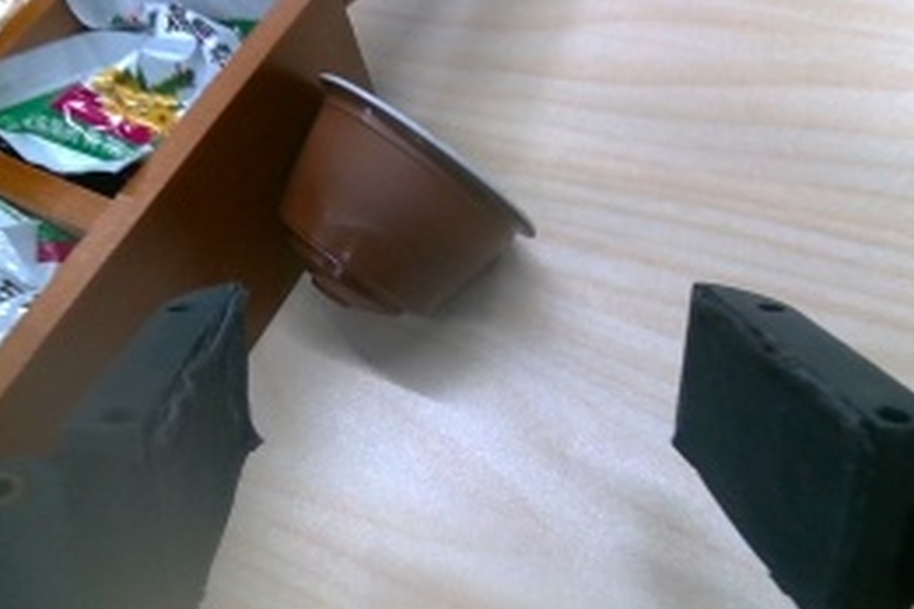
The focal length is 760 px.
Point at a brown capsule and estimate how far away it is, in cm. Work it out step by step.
Location: (393, 222)
Edge pixels: (301, 150), (463, 284)
Size in the image = √((463 - 301)² + (284 - 150)²) = 210 px
Physical size ≈ 4.2 cm
Depth = focal length · physical size / size in the image = 760 · 4.2 / 210 = 15.2 cm
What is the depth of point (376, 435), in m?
0.156
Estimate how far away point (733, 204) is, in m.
0.163
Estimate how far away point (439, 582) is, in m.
0.139
